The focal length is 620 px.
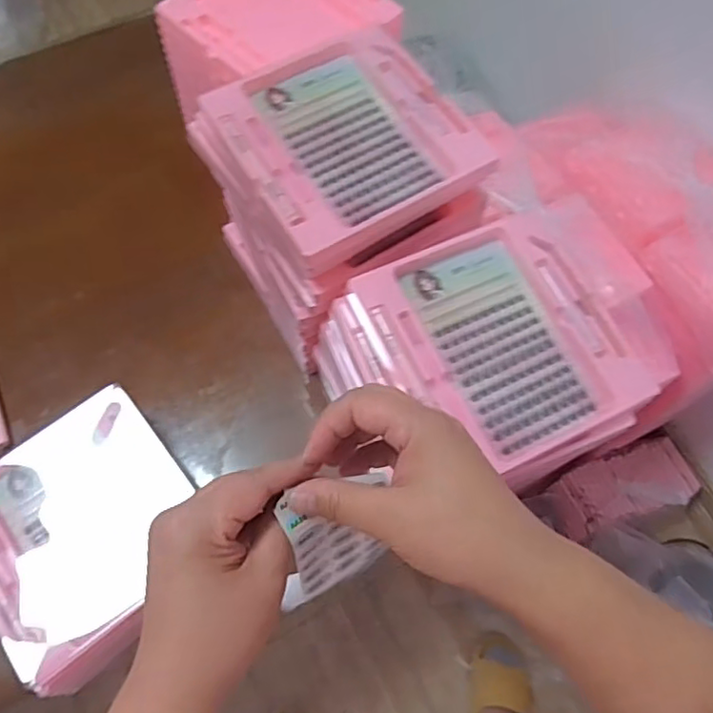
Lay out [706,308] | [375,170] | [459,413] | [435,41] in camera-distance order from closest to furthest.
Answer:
[459,413]
[375,170]
[706,308]
[435,41]

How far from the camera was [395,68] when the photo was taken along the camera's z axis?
0.56 metres

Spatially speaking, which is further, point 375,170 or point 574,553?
point 375,170

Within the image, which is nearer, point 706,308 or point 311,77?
point 311,77

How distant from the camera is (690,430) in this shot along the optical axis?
4.558ft

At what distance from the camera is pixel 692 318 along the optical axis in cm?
93.2

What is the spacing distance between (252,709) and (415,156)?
113.1cm

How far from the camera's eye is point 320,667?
1365 mm

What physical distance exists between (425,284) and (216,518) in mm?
296

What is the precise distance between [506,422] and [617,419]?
93 millimetres

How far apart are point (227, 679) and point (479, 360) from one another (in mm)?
305

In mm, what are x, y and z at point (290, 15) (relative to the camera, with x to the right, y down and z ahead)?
(-72, -370, 676)

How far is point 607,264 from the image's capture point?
36.10 inches

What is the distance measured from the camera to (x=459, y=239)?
0.55 m

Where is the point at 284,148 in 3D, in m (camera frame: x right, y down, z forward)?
(-0.061, -0.177, 0.528)

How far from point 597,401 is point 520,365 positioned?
0.07 meters

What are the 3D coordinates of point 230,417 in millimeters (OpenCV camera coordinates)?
(-136, 66, 672)

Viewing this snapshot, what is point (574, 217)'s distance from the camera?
0.97 meters

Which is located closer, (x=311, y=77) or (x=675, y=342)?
(x=311, y=77)

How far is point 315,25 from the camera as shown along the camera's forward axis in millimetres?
667

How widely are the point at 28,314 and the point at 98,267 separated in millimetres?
94

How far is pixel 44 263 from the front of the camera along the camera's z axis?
0.73 metres

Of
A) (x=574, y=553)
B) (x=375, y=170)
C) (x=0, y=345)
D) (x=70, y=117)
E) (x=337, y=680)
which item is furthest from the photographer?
(x=337, y=680)
